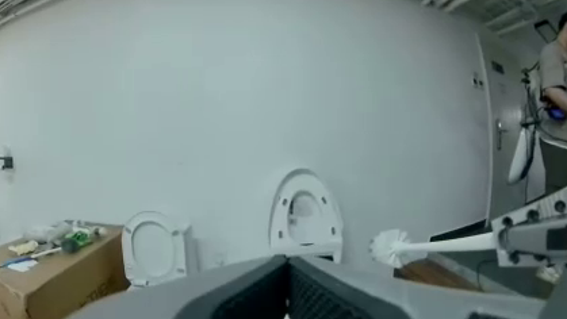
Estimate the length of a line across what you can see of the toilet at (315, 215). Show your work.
Physical size ≈ 40.6 cm
Edges: (270, 208), (341, 219)
Size in pixels = √((341 - 270)² + (219 - 208)²) = 72 px
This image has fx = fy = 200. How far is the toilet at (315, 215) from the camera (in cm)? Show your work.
Depth = focal length · physical size / size in pixels = 200 · 40.6 / 72 = 112.8 cm
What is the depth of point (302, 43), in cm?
128.3
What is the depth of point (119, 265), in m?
0.90
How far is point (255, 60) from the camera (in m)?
1.23
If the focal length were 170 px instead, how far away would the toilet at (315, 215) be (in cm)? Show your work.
Depth = focal length · physical size / size in pixels = 170 · 40.6 / 72 = 95.9 cm
